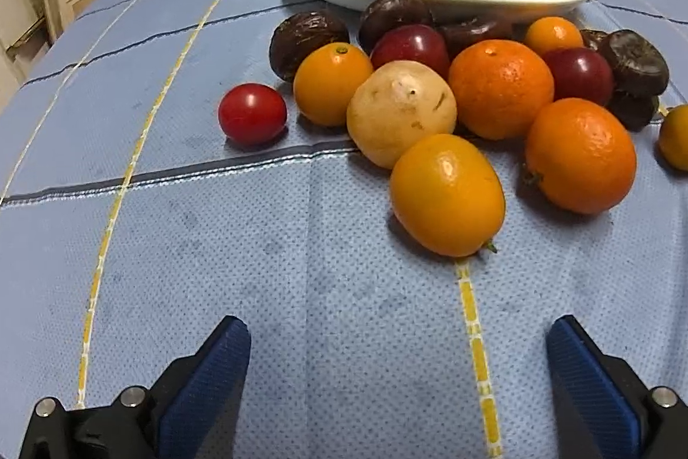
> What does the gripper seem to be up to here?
Reaching to pick up fruit
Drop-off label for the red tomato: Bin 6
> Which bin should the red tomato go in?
Bin 6
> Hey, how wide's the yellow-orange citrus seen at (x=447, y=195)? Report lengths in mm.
~35 mm
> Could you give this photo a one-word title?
Produce
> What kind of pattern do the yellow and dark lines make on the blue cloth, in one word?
Stripes
